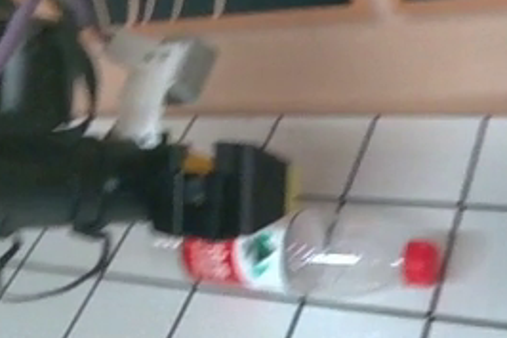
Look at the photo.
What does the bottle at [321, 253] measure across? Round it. Somewhere near 7 centimeters.
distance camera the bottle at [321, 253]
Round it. The depth is 58 centimeters.
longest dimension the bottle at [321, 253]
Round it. 19 centimeters end to end.
